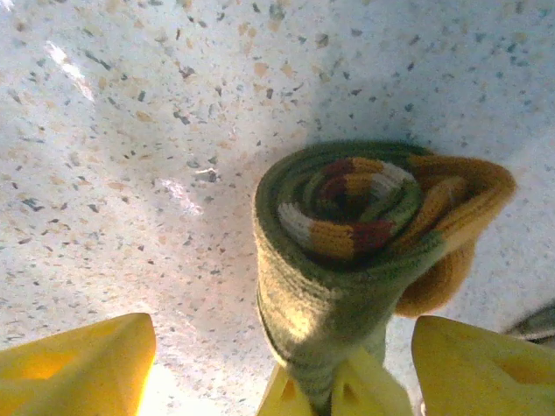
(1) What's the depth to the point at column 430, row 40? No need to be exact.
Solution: 0.09 metres.
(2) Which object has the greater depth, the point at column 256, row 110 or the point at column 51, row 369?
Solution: The point at column 256, row 110.
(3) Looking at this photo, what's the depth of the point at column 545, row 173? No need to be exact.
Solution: 0.14 metres.
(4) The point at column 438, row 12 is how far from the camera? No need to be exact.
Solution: 0.09 metres.
